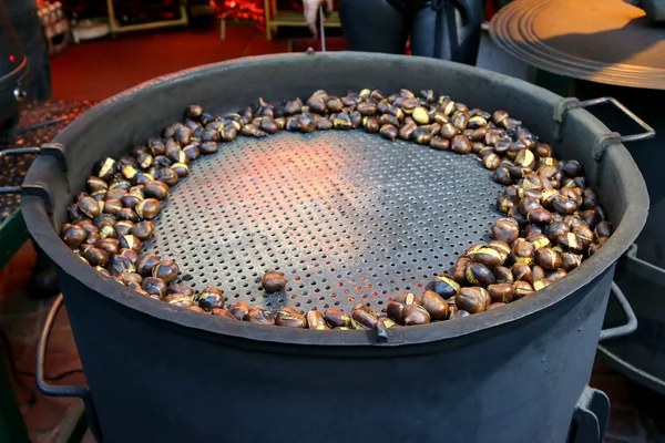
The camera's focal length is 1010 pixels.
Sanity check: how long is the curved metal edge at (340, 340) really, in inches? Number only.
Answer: 22.9
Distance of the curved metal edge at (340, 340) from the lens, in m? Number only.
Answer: 0.919
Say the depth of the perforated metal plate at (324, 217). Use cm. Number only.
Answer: 121.5
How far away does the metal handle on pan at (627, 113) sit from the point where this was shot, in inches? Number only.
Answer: 48.1
